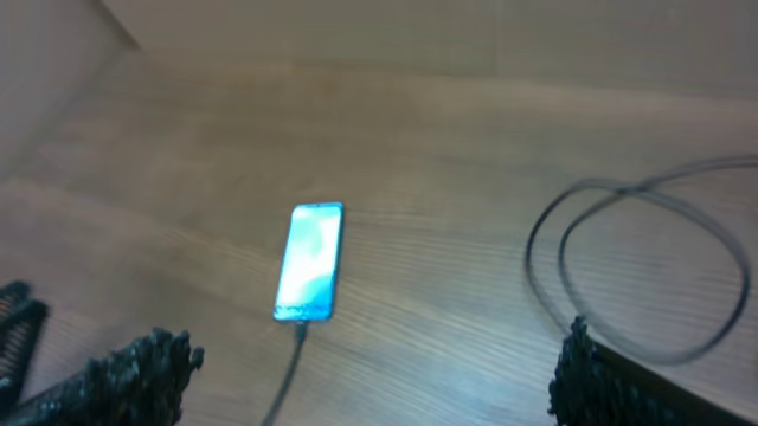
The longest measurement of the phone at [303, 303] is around 6 in.
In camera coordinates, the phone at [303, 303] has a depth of 19 in.
